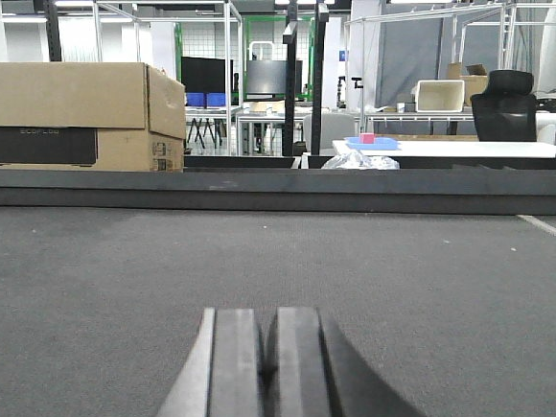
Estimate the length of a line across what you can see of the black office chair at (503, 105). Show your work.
True span ≈ 36.8 cm
Edge pixels: (472, 105), (537, 105)
Span in pixels = 537 - 472 = 65 px
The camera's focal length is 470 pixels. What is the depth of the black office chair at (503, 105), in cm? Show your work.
Depth = focal length × true span / span in pixels = 470 × 36.8 / 65 = 266.1 cm
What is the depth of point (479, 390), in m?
0.39
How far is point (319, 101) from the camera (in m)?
1.87
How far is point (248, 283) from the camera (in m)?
0.60
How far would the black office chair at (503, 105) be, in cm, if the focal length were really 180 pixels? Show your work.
Depth = focal length × true span / span in pixels = 180 × 36.8 / 65 = 101.9 cm
